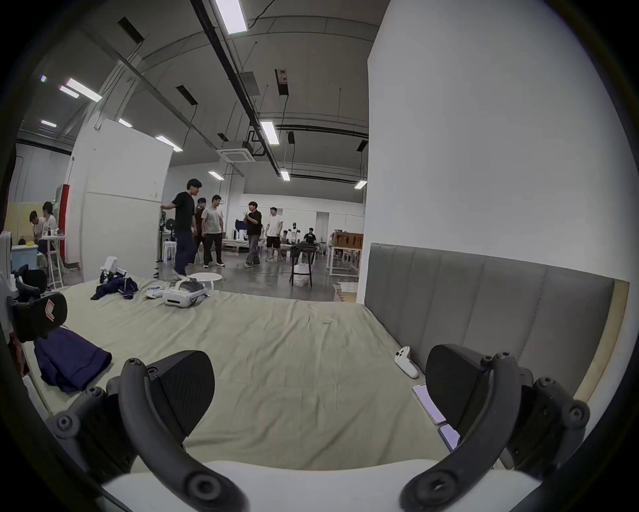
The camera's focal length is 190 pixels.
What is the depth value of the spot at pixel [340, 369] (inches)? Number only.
19.5
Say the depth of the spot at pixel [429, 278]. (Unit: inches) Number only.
20.4
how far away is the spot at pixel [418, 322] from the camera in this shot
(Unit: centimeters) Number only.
53.7
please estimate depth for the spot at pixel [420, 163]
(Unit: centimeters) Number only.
66.3
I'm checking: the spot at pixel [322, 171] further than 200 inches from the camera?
yes
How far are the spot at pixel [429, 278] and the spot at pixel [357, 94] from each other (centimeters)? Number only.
606.6
